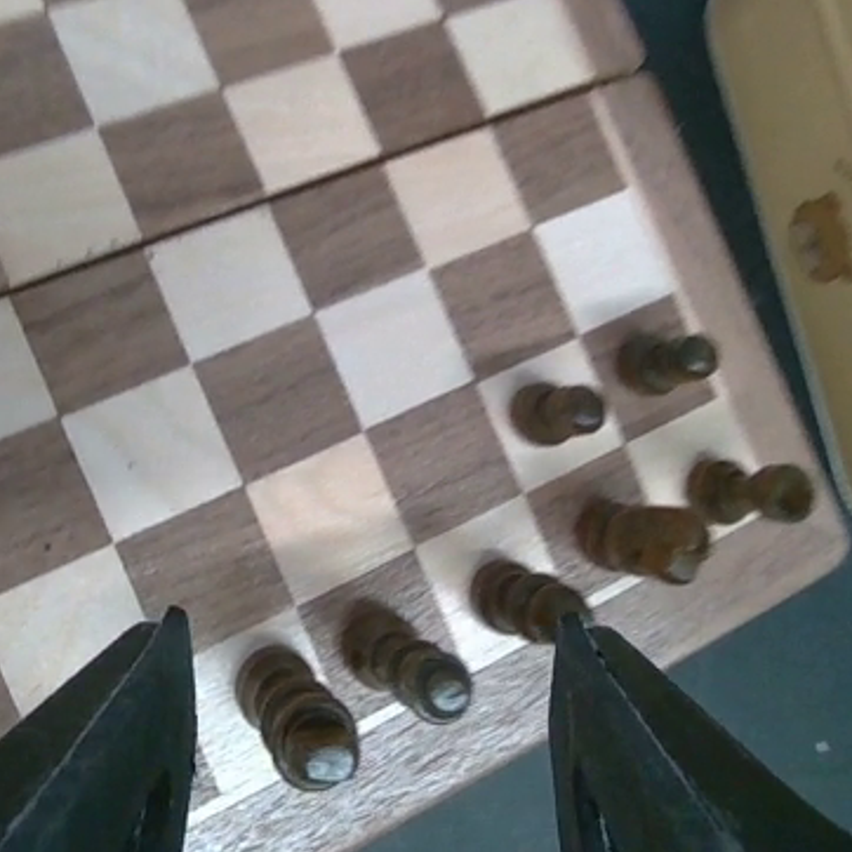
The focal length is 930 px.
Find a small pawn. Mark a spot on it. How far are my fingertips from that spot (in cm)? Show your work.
Where the fingertips would meet: at (375, 674), depth ≈ 9.6 cm
Small pawn: at (521, 601), depth ≈ 19.6 cm
Forward = object depth - fingertip depth = 19.6 - 9.6 = 10.0 cm
Right of the fingertips ≈ 3.2 cm
Down from the fingertips ≈ 1.9 cm
Total distance = √(forward² + right² + down²) = √(10.0² + 3.2² + 1.9²) = 10.7 cm
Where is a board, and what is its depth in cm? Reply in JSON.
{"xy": [62, 311], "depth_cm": 20.3}
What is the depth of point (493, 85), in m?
0.236
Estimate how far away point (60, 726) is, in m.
0.068
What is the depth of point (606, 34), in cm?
24.7
